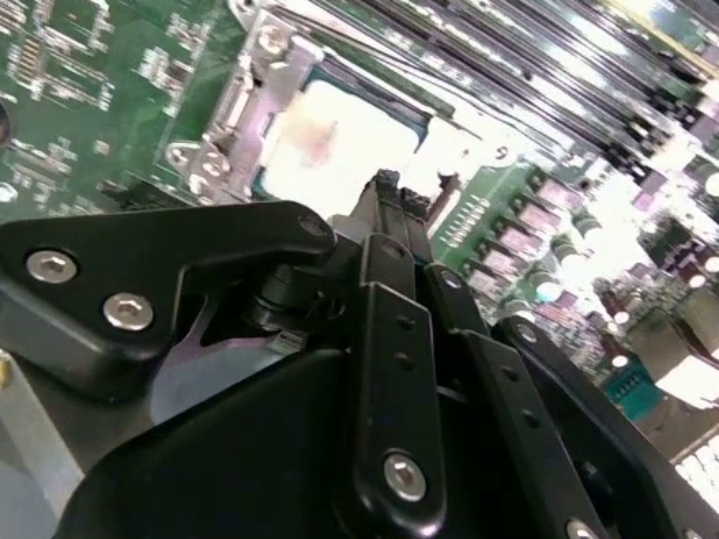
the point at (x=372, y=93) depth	167 mm
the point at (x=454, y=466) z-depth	79 mm
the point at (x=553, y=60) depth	162 mm
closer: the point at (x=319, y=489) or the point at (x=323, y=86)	the point at (x=319, y=489)
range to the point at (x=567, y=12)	155 mm
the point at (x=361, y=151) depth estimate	174 mm
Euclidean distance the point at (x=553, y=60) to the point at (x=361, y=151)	65 mm
